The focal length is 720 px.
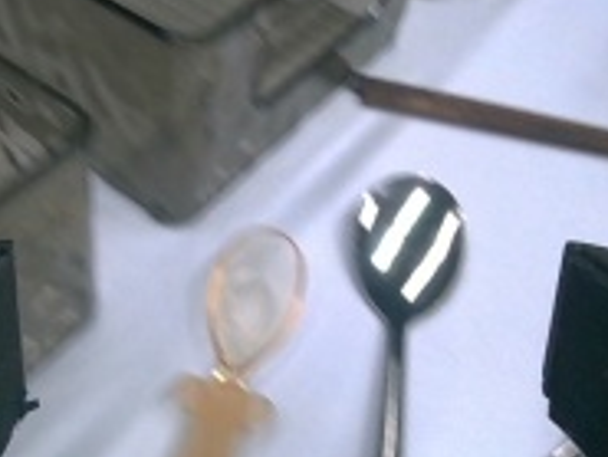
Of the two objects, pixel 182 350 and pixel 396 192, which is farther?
pixel 396 192

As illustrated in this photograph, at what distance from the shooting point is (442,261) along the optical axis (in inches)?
9.24

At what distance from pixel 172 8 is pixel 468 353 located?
19.2 centimetres

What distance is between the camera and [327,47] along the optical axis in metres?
0.257

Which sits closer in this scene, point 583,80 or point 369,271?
point 369,271

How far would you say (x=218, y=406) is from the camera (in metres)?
0.190

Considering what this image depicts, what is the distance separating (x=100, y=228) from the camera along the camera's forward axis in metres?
0.230

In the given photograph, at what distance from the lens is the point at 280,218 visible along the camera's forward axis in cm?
24.7

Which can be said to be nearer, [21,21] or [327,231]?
[21,21]

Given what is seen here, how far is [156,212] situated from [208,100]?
0.051m

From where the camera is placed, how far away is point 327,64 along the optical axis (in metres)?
0.265

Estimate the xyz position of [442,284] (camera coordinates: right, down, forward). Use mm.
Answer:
(43, 18, 234)

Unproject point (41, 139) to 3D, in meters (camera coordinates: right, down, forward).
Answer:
(-0.065, -0.022, 0.172)

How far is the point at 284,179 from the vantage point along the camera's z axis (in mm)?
258

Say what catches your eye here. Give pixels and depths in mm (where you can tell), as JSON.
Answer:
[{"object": "clear plastic spoon", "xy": [248, 300]}, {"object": "metal spoon", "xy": [409, 238], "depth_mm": 235}]

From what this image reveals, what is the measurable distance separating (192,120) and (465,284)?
107 mm

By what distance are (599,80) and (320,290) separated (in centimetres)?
18.1

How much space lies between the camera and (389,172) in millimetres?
271
